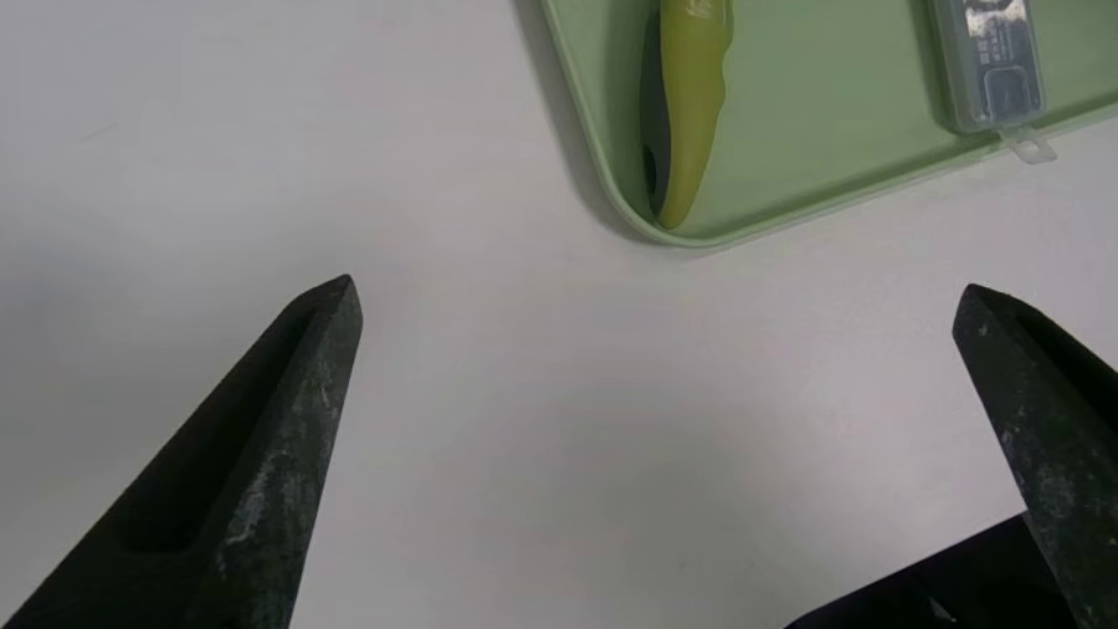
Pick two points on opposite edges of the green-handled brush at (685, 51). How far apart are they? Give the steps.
Actual span ≈ 2.6 cm
Opposite edges: (645, 46), (724, 57)
Apparent span = √((724 - 645)² + (57 - 46)²) = 80 px
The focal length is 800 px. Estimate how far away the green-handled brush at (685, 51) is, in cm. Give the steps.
Depth = focal length · actual span / apparent span = 800 · 2.6 / 80 = 26.0 cm
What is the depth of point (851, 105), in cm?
30.2
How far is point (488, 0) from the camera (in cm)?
27.5
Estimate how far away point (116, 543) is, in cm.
7.6
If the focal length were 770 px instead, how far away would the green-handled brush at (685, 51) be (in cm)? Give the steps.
Depth = focal length · actual span / apparent span = 770 · 2.6 / 80 = 25.0 cm
